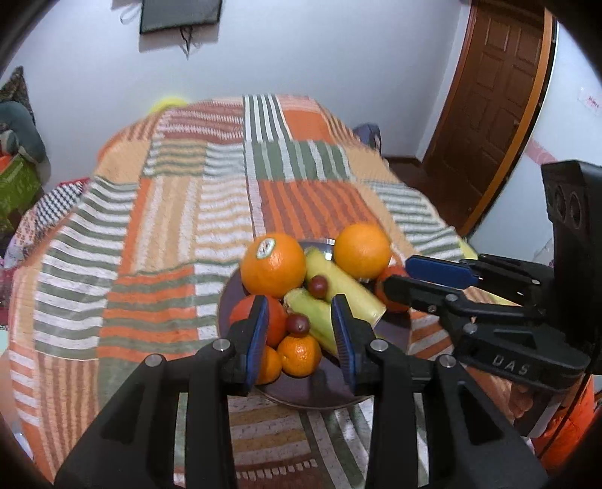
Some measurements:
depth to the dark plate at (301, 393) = 16.2 cm
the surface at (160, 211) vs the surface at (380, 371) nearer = the surface at (380, 371)
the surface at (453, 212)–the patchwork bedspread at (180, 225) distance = 194.8 cm
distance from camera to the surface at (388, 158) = 189.1 cm
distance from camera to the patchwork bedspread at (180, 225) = 27.8 cm
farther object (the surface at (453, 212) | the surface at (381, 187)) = the surface at (453, 212)
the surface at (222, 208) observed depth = 31.5 cm
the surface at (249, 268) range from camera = 20.7 cm
